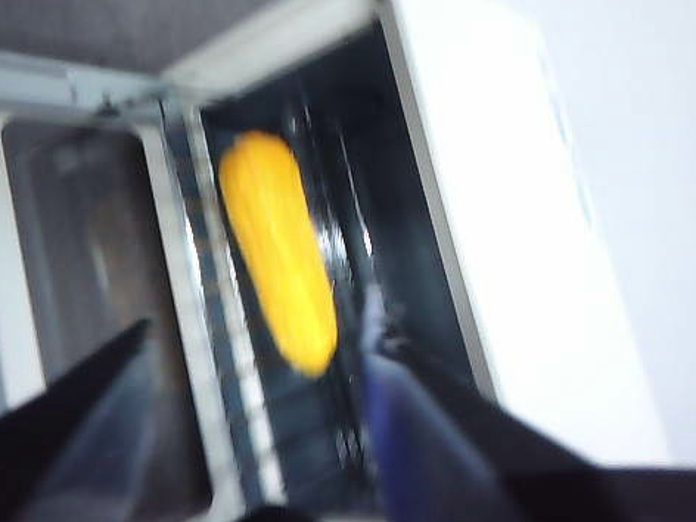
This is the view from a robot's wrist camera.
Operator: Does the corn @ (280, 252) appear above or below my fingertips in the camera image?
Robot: Above.
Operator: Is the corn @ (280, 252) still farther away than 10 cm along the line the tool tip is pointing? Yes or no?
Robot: Yes.
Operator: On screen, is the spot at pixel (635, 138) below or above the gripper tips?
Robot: Above.
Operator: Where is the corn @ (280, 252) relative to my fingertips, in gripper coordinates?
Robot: Right 0.9 cm; down 7.9 cm; forward 20.8 cm.
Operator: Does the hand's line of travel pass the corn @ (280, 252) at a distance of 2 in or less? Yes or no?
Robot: No.
